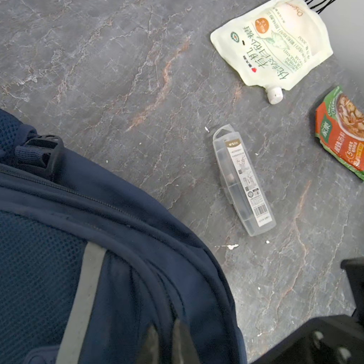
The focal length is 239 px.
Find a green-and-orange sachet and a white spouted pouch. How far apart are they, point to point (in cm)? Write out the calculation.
Green-and-orange sachet: at (346, 134), depth ≈ 40.6 cm
White spouted pouch: at (271, 42), depth ≈ 39.6 cm
Difference in the image plane ≈ 19.3 cm
Depth difference = 40.6 - 39.6 = 1.0 cm
Distance = sqrt(difference in the image plane^2 + depth difference^2) = sqrt(19.3^2 + 1.0^2) = 19.3 cm
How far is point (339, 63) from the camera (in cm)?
45.4
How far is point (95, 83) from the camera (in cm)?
29.3
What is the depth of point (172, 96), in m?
0.324
